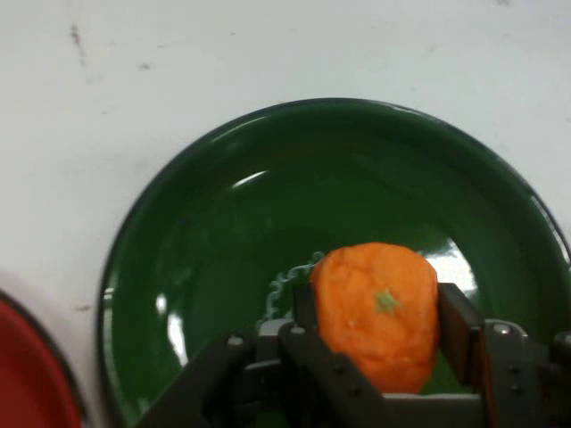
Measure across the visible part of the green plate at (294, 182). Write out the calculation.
Real span: about 21.2 cm
Edge pixels: (102, 286), (537, 197)
Apparent span = sqrt((537 - 102)^2 + (286 - 197)^2) = 444 px
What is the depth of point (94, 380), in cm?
27.1
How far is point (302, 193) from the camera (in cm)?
30.1
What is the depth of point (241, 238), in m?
0.293
